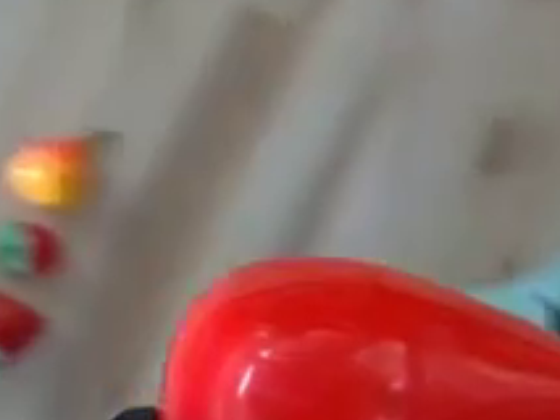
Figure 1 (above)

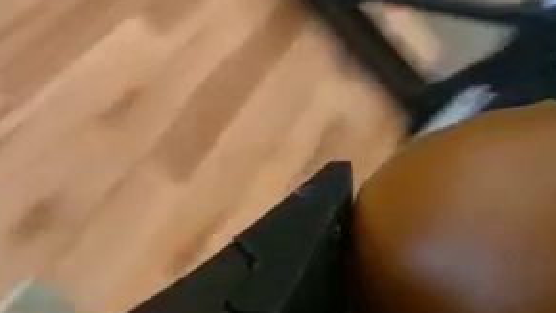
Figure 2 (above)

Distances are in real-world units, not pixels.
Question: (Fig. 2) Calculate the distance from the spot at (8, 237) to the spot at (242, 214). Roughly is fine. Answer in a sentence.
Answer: Taking depth into account, the spot at (8, 237) and the spot at (242, 214) are 19 centimeters apart.

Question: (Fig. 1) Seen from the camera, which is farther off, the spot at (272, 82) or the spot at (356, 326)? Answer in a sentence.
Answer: As for the spot at (272, 82) and the spot at (356, 326), the farther away is the spot at (272, 82).

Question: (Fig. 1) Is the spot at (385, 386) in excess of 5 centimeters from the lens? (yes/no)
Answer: yes

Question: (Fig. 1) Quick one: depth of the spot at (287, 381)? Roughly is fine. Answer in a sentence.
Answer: The image puts the spot at (287, 381) at a depth of 9 centimeters.

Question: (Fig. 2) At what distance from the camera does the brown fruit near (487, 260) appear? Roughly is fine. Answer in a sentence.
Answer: The brown fruit near (487, 260) is at a depth of 8 centimeters.

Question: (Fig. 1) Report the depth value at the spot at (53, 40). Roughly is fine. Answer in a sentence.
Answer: From the lens, the spot at (53, 40) is about 43 centimeters away.

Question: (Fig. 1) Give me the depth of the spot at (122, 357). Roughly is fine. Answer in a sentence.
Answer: The distance between the lens and the spot at (122, 357) is 39 centimeters.

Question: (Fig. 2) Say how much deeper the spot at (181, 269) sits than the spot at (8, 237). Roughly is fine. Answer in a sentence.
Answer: Seen from the camera, the spot at (181, 269) lies further off than the spot at (8, 237) by about 7 centimeters.

